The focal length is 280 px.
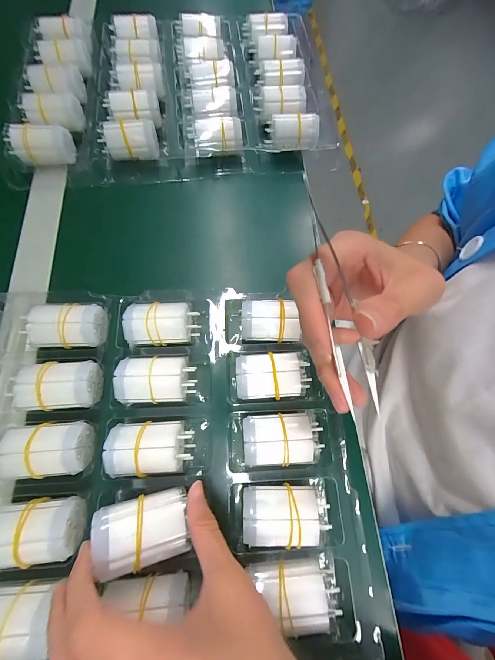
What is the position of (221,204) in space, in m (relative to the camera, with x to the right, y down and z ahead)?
(-0.035, -0.170, 0.376)

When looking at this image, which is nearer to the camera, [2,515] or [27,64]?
[2,515]

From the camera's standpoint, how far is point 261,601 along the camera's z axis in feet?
0.51

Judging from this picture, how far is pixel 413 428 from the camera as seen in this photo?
0.731 feet

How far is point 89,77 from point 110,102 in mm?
100

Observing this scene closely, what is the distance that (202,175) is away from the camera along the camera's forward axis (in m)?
0.35

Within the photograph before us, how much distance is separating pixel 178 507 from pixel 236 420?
0.09 meters

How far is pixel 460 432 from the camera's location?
7.17 inches

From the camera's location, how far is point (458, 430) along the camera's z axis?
0.603 feet

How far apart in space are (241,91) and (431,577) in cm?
53.4

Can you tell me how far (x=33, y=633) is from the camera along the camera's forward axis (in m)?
0.18

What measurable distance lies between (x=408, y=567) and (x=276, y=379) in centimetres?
17.6

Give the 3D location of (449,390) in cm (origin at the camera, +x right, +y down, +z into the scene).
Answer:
(13.9, 4.2, 19.2)

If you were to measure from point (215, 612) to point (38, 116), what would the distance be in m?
0.49

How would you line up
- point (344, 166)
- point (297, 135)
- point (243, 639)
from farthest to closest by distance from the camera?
1. point (344, 166)
2. point (297, 135)
3. point (243, 639)

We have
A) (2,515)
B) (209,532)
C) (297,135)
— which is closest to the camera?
(209,532)

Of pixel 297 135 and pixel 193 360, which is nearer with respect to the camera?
pixel 193 360

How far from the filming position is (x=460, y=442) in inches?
7.14

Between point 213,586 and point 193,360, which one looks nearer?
point 213,586

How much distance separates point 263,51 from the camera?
0.39 metres

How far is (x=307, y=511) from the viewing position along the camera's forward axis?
0.20 meters

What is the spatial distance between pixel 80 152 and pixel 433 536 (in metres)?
0.52

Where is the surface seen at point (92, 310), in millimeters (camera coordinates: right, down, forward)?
(-142, -18, 254)
